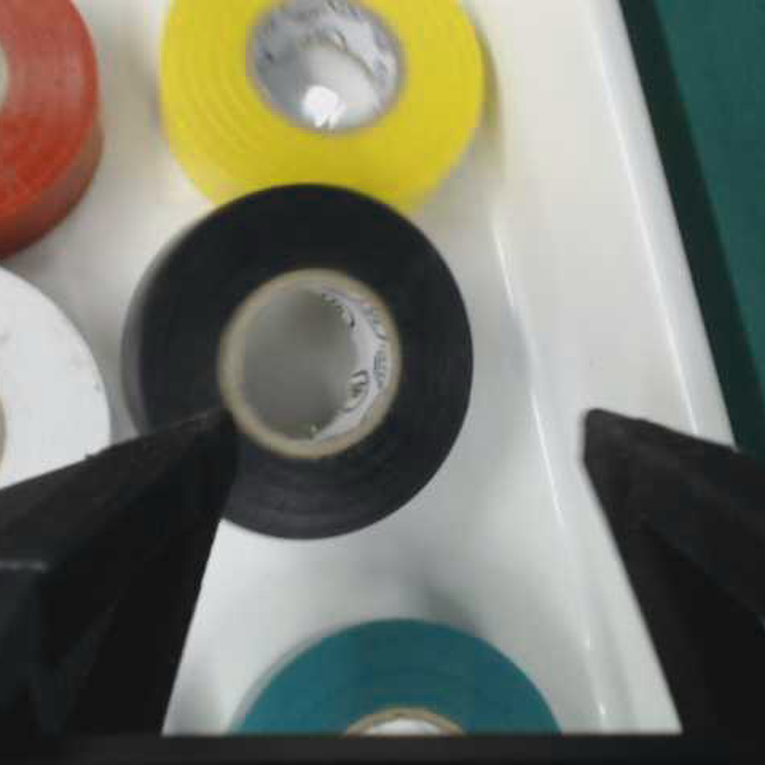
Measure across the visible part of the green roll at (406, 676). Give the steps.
Physical span ≈ 5.3 cm
Endpoints: (266, 676), (526, 676)
Apparent span = 526 - 266 = 260 px
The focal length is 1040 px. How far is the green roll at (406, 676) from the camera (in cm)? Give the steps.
Distance from the camera = focal length · physical span / apparent span = 1040 · 5.3 / 260 = 21.2 cm
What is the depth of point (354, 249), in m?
0.214
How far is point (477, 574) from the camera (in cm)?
23.4
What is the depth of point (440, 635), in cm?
21.2
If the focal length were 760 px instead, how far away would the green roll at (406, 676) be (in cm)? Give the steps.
Distance from the camera = focal length · physical span / apparent span = 760 · 5.3 / 260 = 15.5 cm
